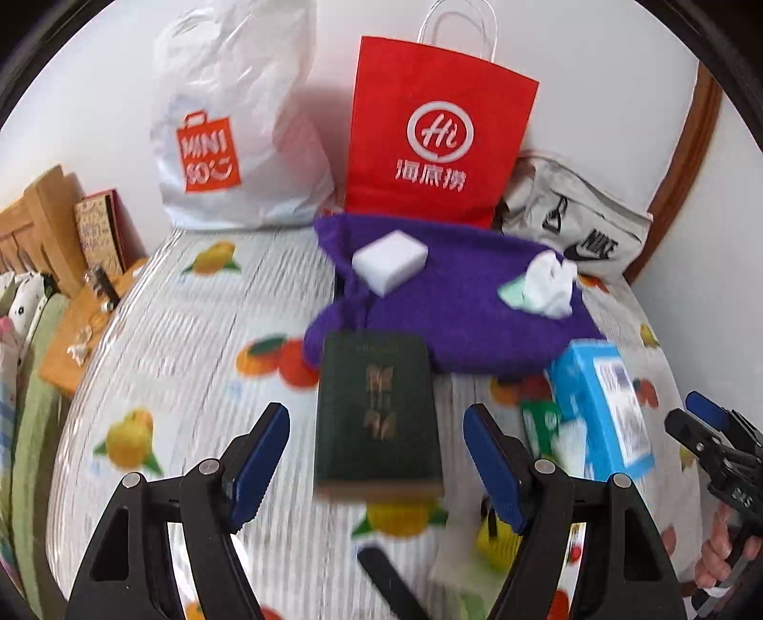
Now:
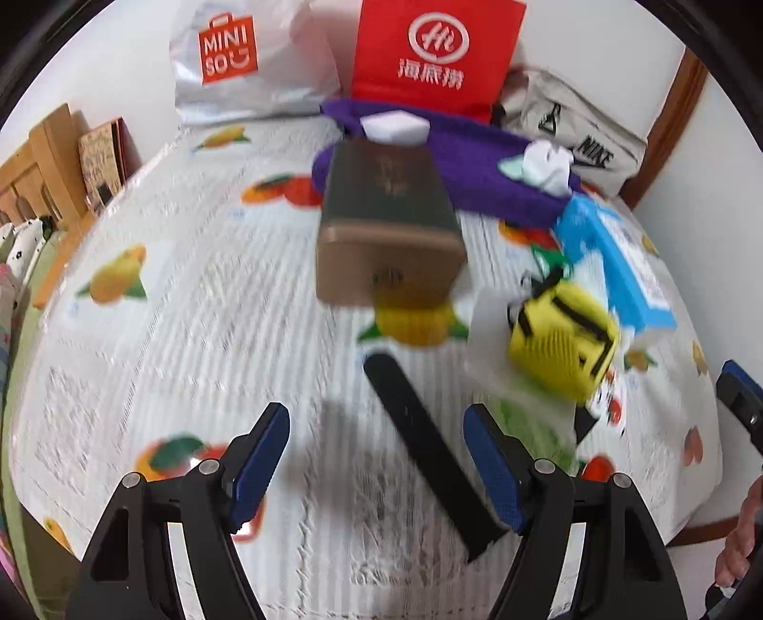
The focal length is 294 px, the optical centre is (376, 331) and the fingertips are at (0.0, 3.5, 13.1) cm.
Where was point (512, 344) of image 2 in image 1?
[478, 542]
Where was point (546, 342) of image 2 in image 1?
[506, 544]
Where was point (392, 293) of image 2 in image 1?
[381, 493]
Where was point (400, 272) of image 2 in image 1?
[389, 485]
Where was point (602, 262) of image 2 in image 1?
[585, 429]
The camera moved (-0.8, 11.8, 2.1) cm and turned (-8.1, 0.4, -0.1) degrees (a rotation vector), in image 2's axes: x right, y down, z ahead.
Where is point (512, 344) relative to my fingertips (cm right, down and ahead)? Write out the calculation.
Match in image 1: (478, 542)
Lens distortion: too large to triangulate
Depth ≈ 15.8 cm
Right of the camera ≈ 7.9 cm
Down from the camera ≈ 0.8 cm
From the fingertips = (right, down, depth) - fingertips = (7.9, 0.8, 15.8) - (0.0, 3.5, 13.1) = (7.9, -2.7, 2.7) cm
Between the fingers? no
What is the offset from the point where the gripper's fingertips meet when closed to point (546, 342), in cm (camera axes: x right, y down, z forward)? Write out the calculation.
Match in image 1: (506, 544)
Lens distortion: too large to triangulate
Depth ≈ 14.3 cm
Right of the camera ≈ 9.4 cm
Down from the camera ≈ 0.6 cm
From the fingertips = (right, down, depth) - fingertips = (9.4, 0.6, 14.3) - (0.0, 3.5, 13.1) = (9.4, -2.9, 1.2) cm
Between the fingers? no
